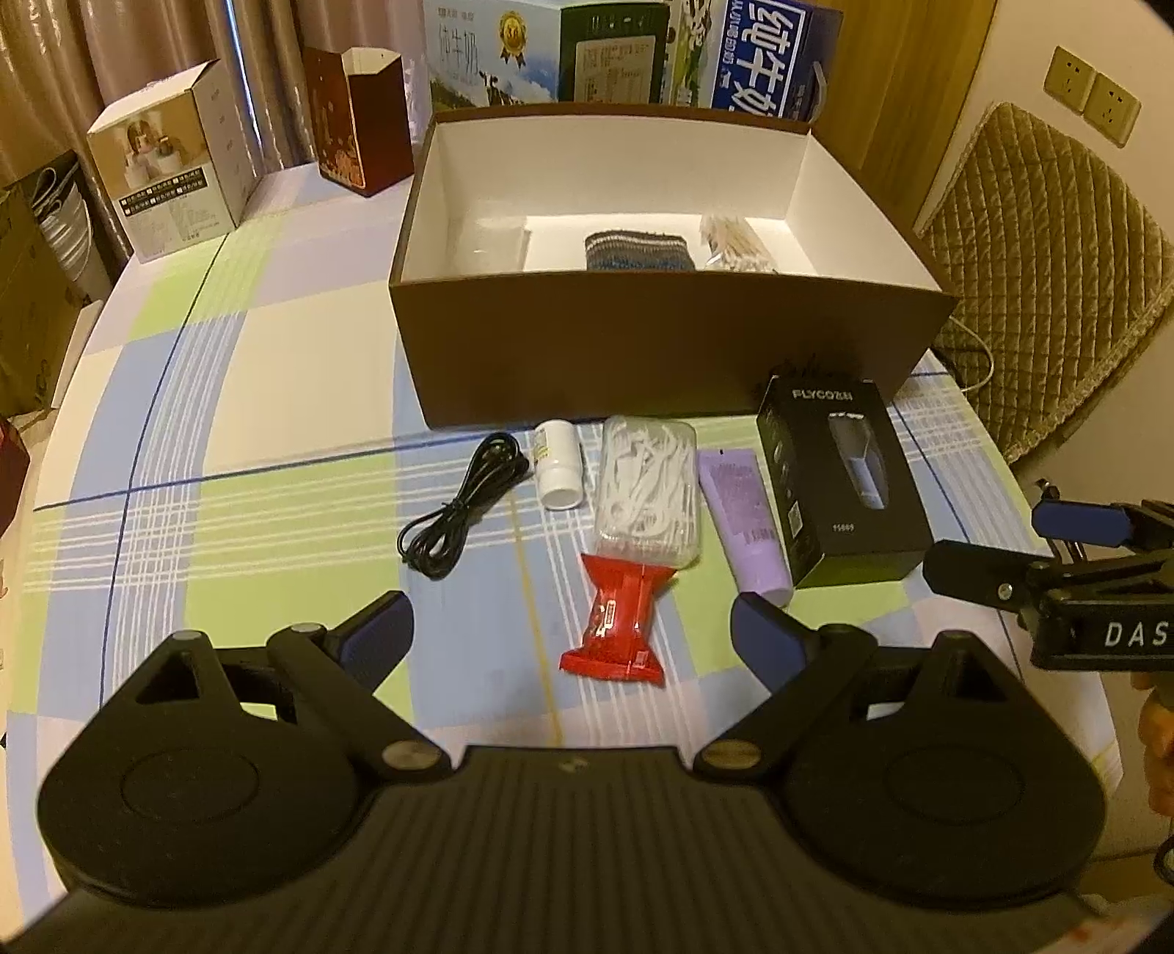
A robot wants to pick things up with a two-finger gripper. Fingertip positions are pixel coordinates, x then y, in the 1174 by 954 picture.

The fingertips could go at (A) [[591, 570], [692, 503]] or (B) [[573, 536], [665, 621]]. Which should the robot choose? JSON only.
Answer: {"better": "B", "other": "too_narrow"}

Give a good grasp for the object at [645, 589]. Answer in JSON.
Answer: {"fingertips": [[580, 527], [707, 544]]}

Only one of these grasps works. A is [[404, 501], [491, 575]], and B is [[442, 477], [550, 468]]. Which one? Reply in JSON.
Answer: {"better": "A", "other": "blocked"}

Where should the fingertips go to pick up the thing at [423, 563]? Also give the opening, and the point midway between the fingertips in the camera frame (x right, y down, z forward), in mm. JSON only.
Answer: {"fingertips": [[412, 504], [486, 561]], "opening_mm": 58, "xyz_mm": [-71, 37, 304]}

